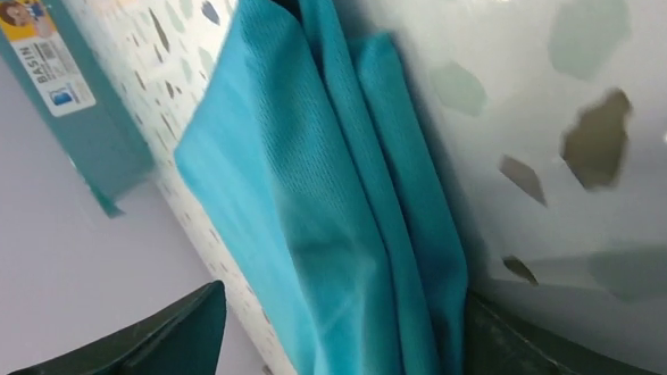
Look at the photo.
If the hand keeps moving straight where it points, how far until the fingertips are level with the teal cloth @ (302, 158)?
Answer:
1.0 cm
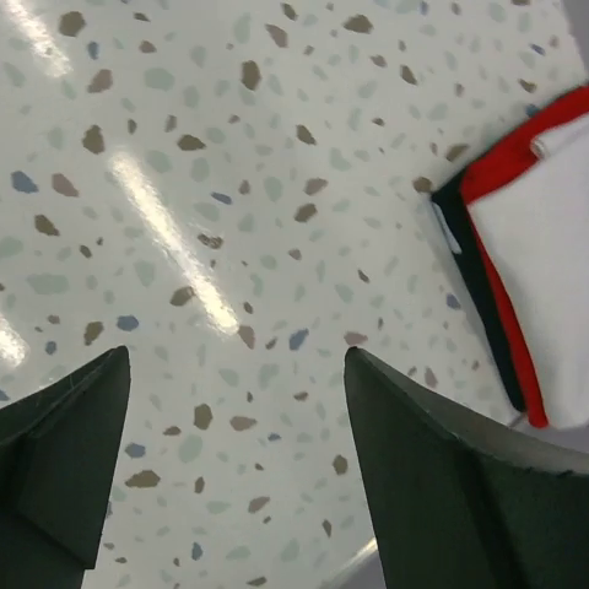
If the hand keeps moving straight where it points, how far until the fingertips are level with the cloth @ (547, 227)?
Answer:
19.1 cm
